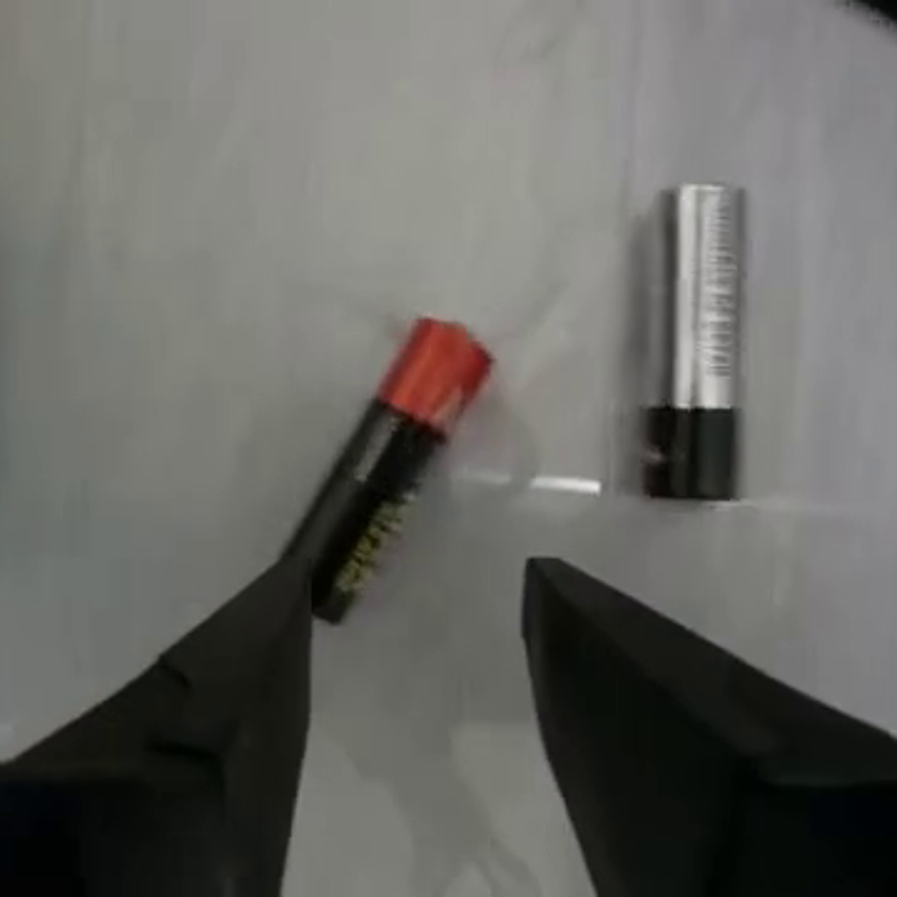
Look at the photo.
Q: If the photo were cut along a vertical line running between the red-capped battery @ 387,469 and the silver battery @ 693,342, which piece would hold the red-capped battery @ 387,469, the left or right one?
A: left
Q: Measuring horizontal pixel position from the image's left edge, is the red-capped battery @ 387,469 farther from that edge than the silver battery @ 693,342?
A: no
